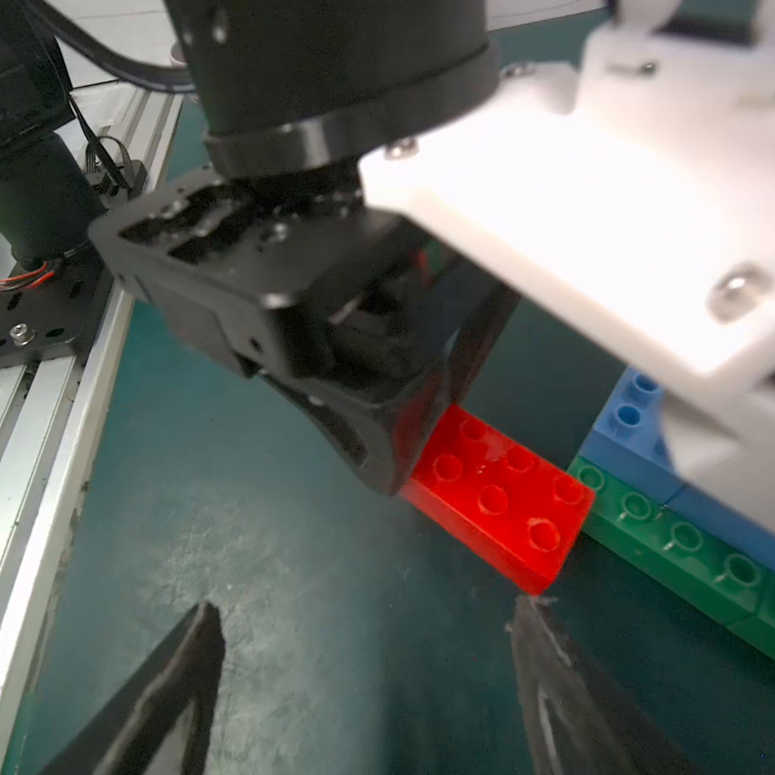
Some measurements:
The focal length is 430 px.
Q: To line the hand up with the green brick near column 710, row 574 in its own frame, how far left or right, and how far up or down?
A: 119 millimetres to the right / 33 millimetres down.
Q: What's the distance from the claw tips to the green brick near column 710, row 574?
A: 132 millimetres.
